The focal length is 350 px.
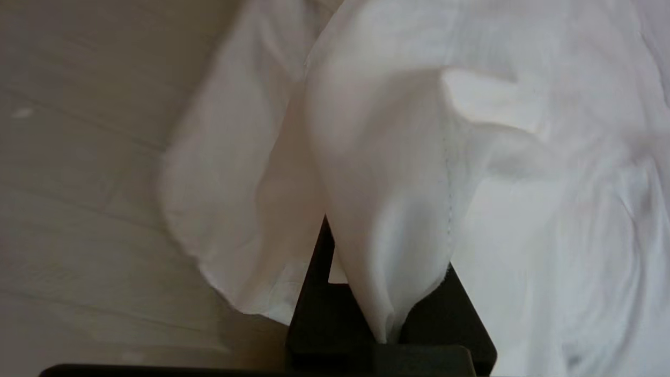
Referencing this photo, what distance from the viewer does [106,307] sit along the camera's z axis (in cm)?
73.1

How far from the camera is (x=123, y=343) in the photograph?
729 millimetres

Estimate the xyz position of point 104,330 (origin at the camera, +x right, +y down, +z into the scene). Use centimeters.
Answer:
(-47.9, 29.6, 71.9)

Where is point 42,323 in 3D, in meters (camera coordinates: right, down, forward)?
(-0.573, 0.264, 0.681)

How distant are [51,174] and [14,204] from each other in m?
0.088

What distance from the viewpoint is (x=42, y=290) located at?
694mm

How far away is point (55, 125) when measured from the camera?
31.54 inches

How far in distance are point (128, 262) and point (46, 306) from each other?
0.519ft

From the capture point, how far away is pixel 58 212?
2.456 feet

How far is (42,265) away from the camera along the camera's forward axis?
0.707 m

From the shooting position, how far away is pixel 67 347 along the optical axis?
2.265ft

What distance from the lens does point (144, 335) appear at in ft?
2.446

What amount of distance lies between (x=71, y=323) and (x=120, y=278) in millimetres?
116

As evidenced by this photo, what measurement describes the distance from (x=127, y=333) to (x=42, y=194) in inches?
13.68

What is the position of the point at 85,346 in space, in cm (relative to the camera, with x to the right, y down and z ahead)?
(-50.8, 32.2, 70.2)

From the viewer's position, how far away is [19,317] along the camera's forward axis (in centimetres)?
67.0

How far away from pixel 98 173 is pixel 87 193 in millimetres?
53

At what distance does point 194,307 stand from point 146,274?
0.433 ft
